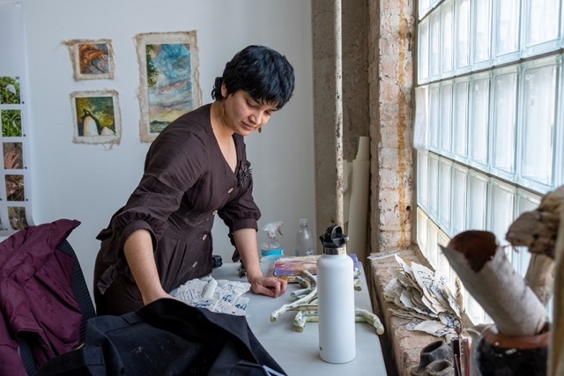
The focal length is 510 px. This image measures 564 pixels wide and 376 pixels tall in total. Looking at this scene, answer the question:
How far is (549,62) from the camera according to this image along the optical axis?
2.63 ft

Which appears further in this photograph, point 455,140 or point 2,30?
point 2,30

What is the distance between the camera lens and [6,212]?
9.97ft

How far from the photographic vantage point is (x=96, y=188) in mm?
3006

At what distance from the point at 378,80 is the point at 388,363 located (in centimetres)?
103

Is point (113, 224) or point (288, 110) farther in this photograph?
point (288, 110)

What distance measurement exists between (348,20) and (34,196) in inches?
81.7

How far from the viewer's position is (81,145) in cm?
298

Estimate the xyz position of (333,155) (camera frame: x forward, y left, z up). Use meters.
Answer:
(2.61, -0.26, 0.17)

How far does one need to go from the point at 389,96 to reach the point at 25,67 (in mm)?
2153

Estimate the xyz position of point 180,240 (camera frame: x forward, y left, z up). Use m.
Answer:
(1.66, 0.33, -0.17)

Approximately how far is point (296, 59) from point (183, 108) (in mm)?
695

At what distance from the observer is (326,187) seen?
2740 millimetres

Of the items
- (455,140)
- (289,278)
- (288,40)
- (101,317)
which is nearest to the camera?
(101,317)

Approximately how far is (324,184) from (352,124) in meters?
0.44

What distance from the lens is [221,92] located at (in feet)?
5.42

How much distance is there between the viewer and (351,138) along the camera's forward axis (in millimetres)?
2459

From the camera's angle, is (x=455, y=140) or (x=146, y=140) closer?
(x=455, y=140)

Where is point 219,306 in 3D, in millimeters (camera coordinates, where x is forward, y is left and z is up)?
(1447, 177, -339)

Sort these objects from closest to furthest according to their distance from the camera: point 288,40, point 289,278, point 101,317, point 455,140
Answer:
point 101,317, point 455,140, point 289,278, point 288,40

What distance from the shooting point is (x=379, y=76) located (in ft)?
6.37

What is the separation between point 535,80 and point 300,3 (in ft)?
6.89

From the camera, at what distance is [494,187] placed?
42.1 inches
